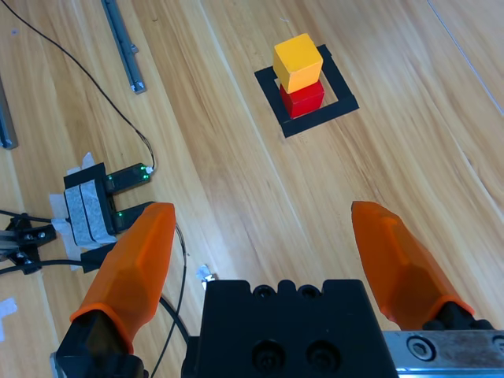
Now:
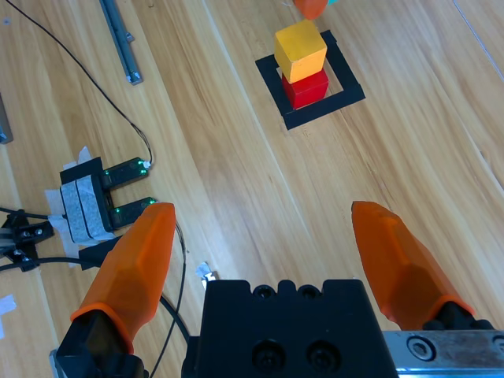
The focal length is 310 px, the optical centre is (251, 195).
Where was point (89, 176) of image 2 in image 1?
[93, 181]
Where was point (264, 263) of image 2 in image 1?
[263, 265]
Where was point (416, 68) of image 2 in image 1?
[406, 80]
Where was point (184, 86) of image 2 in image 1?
[186, 95]
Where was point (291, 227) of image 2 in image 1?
[289, 231]
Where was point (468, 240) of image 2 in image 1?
[458, 243]
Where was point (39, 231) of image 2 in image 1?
[42, 235]
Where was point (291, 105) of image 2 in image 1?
[289, 114]
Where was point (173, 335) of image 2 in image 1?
[173, 337]
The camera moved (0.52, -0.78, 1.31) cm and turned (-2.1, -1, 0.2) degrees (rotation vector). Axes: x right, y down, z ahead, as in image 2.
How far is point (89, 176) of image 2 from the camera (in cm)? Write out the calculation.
In image 1: (93, 181)
Lens distortion: small
With the camera's turn undone = (93, 181) rotated by (2.1, 1, -0.2) degrees = (99, 170)
Parallax in x = 99 - 89 = 10 px
Pixels from centre = 99 - 251 = -152 px
Depth = (focal length × move right - pixels from centre × move ahead) / parallax = (310 × 0.52 - (-152) × 1.31) / 10 = (161.2 - (-199.12)) / 10 = 360.32 / 10 = 36.0 cm
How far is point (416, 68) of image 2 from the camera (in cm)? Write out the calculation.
In image 1: (406, 80)
Lens distortion: small
With the camera's turn undone = (406, 80) rotated by (2.1, 1, -0.2) degrees = (415, 65)
Parallax in y = 65 - 68 = -3 px, too small to triangulate
Depth ≈ 37.1 cm
